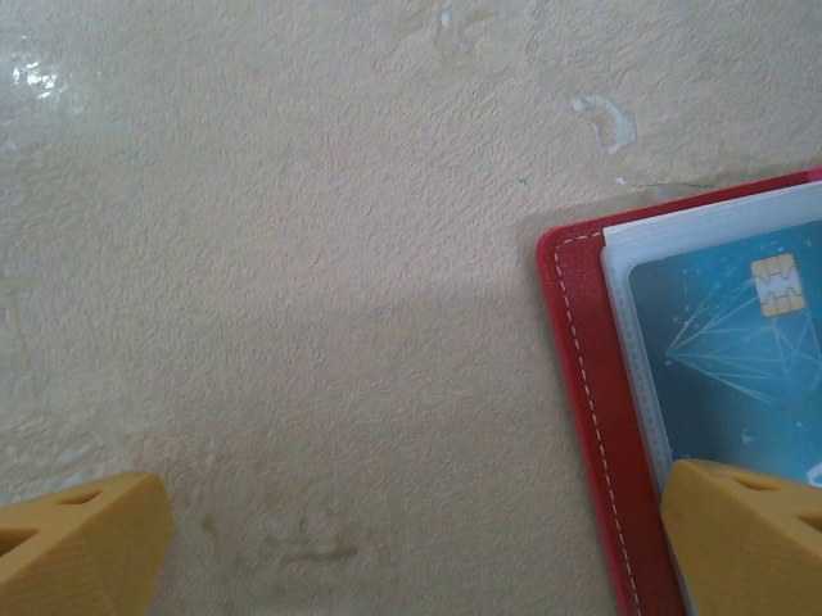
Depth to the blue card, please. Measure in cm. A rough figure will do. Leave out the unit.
9

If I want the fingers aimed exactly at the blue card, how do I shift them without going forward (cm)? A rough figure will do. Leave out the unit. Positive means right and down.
[+6, -3]

